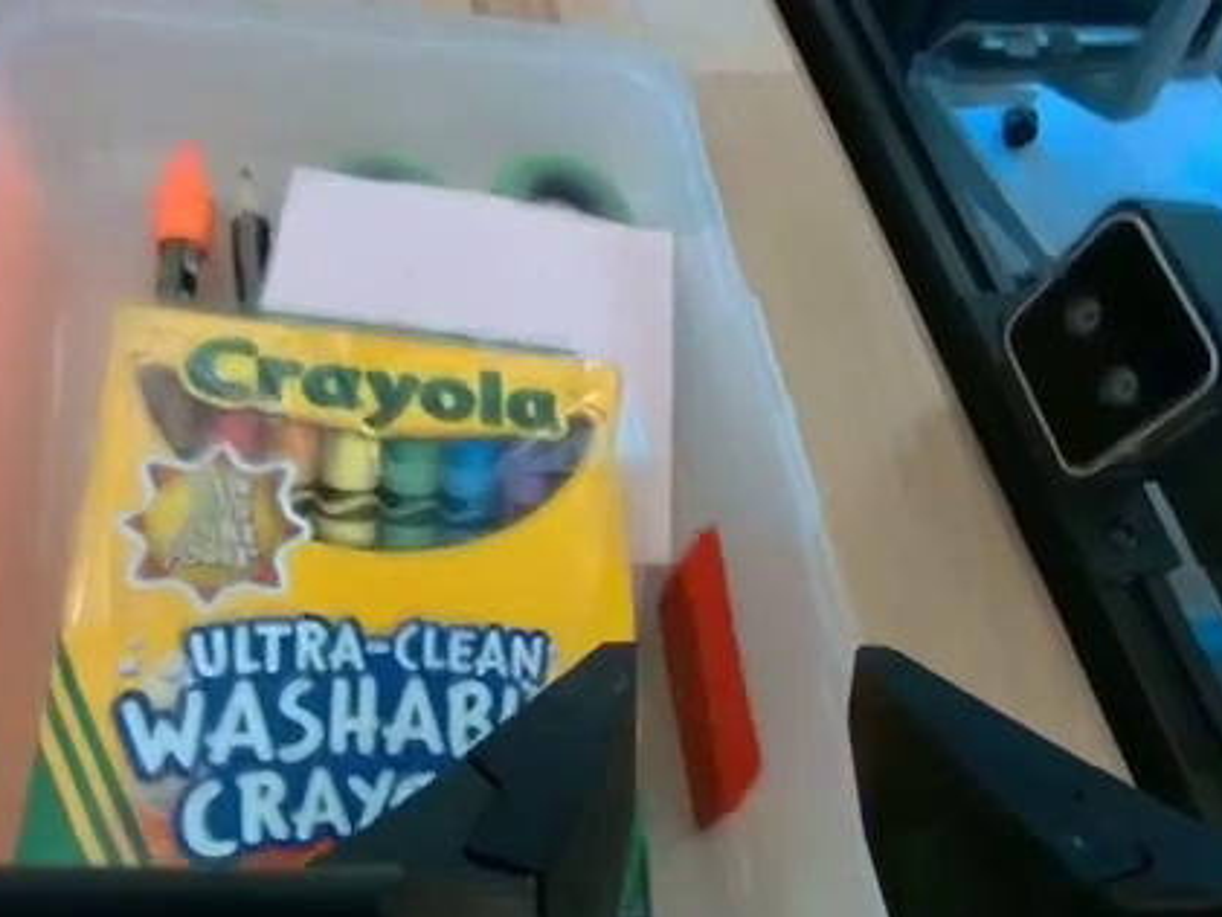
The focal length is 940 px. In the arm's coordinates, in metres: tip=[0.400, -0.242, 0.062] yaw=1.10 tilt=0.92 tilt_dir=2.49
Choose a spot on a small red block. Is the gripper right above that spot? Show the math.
Small red block: pixel (712, 671)
Where the gripper would land: (637, 827)
Gap right in the picture ≈ 0.008 m
Gap up in the picture ≈ 0.022 m
Picture right, in the arm's axes = (cos(yaw), sin(yaw)) = (cos(1.10), sin(1.10)) = (0.454, 0.891)
Picture up, in the arm's axes = (-sin(yaw), cos(yaw)) = (-0.891, 0.454)
Move = gap right × picture right + gap up × picture up = 0.008 × (0.454, 0.891) + 0.022 × (-0.891, 0.454) = (-0.016, 0.017) m
New position = tip + move = (0.400, -0.242) + (-0.016, 0.017) = (0.384, -0.225) m
Length of the move = √((-0.016)² + 0.017²) = 0.023 m
Lined up (within 0.02 m)? 0.023 ≥ 0.02, so no
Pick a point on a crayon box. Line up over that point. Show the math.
Crayon box: pixel (349, 581)
Where the gripper would land: (637, 827)
Gap right in the picture ≈ -0.049 m
Gap up in the picture ≈ 0.017 m
Picture right, in the arm's axes = (cos(yaw), sin(yaw)) = (cos(1.10), sin(1.10)) = (0.454, 0.891)
Picture up, in the arm's axes = (-sin(yaw), cos(yaw)) = (-0.891, 0.454)
Move = gap right × picture right + gap up × picture up = -0.049 × (0.454, 0.891) + 0.017 × (-0.891, 0.454) = (-0.037, -0.036) m
New position = tip + move = (0.400, -0.242) + (-0.037, -0.036) = (0.363, -0.278) m
Length of the move = √((-0.037)² + (-0.036)²) = 0.052 m
Lined up before moving (within 0.02 m)? 0.052 ≥ 0.02, so no
